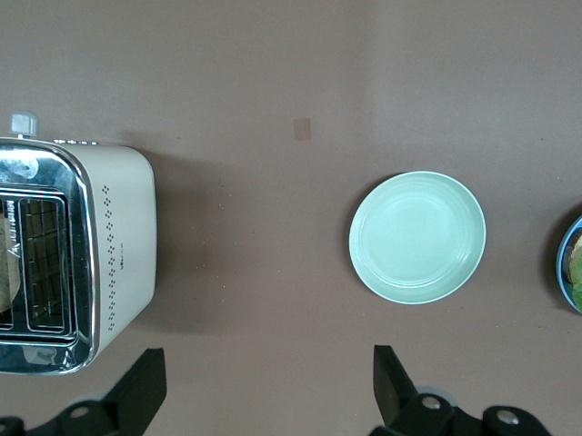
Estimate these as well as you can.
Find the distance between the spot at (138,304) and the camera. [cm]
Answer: Around 47 cm.
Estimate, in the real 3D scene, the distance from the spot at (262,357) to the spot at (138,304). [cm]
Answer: Around 21 cm.
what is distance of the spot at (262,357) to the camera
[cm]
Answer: Around 57 cm.
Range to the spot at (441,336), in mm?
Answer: Around 564 mm.
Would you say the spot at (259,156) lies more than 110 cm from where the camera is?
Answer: No.
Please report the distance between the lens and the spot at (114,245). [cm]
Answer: Around 39 cm.
